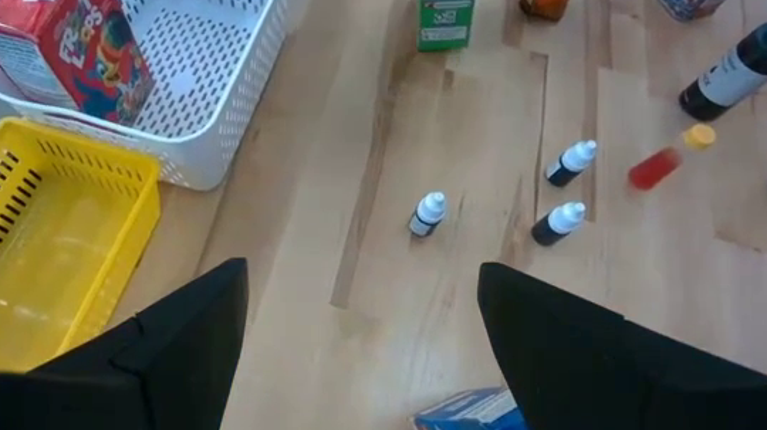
[request] gap between jaw tips and the yellow bin near (x=22, y=236)? Use cm. Number only.
[reply] 29.8
